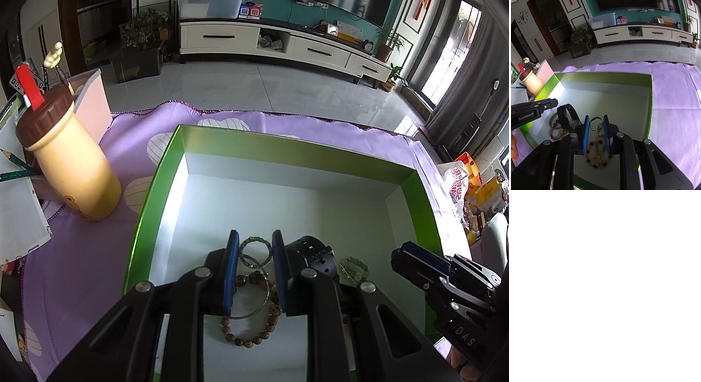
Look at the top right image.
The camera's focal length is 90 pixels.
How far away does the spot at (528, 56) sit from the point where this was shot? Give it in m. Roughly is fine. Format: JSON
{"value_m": 2.31}

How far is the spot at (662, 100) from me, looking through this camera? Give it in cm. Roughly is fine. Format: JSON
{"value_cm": 19}

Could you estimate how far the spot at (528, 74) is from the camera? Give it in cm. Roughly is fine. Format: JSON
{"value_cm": 22}

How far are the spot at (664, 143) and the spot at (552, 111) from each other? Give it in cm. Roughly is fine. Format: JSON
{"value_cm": 31}

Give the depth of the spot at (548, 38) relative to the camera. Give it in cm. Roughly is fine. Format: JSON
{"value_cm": 175}

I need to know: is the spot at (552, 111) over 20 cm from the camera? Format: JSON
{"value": true}

